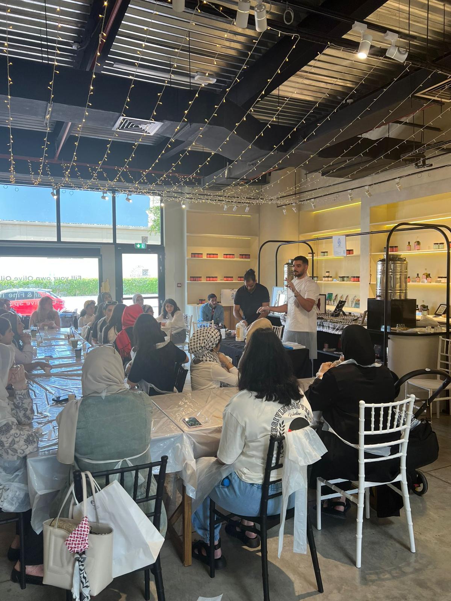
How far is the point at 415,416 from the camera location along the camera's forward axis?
2.85m

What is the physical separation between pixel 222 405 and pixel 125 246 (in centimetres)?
766

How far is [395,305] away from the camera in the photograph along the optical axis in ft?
17.3

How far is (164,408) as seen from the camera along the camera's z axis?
9.22 ft

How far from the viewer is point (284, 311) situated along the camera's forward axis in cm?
570

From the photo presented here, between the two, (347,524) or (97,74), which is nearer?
(347,524)

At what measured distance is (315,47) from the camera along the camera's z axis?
3807mm

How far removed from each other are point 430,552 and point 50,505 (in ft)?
7.08

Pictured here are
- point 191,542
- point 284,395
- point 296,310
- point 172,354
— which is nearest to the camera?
point 284,395

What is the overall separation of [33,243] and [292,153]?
19.1ft

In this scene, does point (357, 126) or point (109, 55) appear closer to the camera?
point (109, 55)

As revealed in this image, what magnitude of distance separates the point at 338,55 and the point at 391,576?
14.9 feet

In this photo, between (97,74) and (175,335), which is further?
(175,335)

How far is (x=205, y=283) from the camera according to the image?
10.6 meters

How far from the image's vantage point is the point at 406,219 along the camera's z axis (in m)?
7.86

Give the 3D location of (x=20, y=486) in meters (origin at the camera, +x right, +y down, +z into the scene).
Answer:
(-1.02, 0.93, 2.13)

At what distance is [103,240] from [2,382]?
770 centimetres

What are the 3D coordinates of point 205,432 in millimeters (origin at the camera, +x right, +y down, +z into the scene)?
(-112, 747, 2432)

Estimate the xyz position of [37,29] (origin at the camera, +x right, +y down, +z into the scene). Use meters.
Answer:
(-1.72, -2.47, 3.91)

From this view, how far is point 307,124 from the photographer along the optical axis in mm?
5852

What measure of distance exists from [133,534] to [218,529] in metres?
0.83

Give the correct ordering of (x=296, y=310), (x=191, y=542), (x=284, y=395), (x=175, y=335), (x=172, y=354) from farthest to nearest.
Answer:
(x=175, y=335), (x=296, y=310), (x=172, y=354), (x=191, y=542), (x=284, y=395)

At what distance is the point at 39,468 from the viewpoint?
208 cm
